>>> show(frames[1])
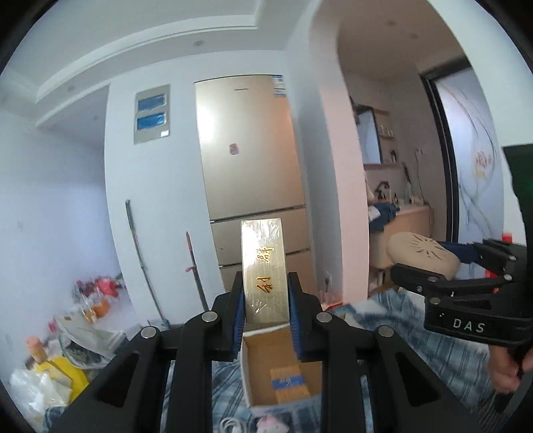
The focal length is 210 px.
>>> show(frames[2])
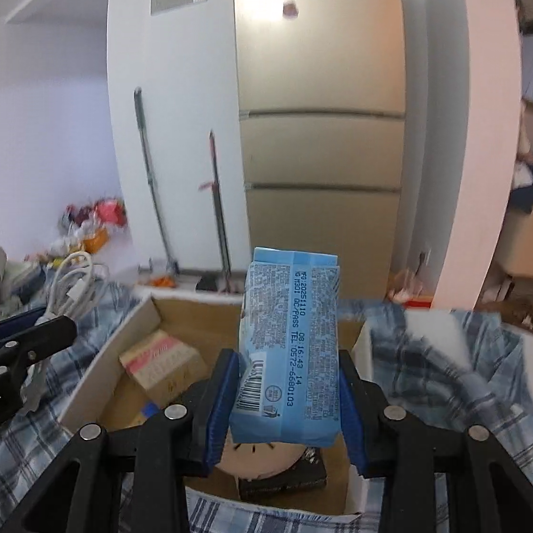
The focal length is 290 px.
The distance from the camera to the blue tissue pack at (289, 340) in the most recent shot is 0.108 metres.
